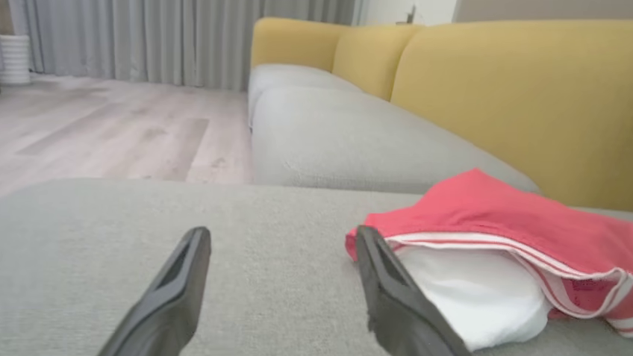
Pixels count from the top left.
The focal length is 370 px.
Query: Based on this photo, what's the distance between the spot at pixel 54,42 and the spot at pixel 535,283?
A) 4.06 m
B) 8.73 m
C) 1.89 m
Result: A
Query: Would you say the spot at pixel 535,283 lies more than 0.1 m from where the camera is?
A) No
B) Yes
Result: B
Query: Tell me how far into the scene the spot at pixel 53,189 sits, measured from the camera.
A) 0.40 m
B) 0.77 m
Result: A
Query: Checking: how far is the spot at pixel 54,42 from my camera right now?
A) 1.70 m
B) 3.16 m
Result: B
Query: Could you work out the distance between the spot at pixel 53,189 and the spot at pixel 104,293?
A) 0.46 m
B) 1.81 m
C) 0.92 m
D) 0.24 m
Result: D
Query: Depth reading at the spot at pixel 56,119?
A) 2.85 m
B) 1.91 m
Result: B
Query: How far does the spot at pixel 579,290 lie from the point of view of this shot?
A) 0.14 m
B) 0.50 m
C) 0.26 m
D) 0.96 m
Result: C
